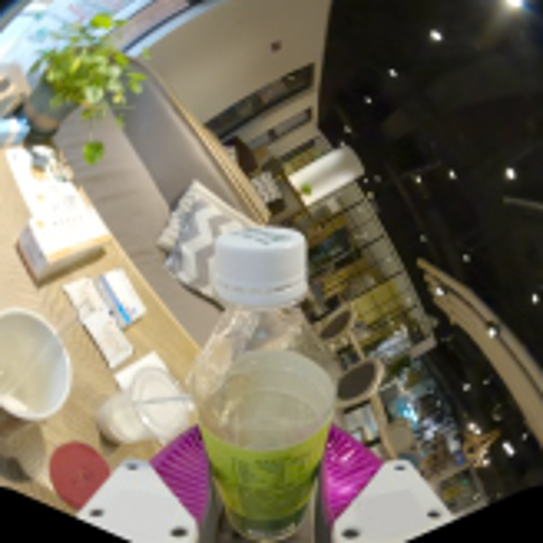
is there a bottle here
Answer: Yep
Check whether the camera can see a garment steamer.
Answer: Nope
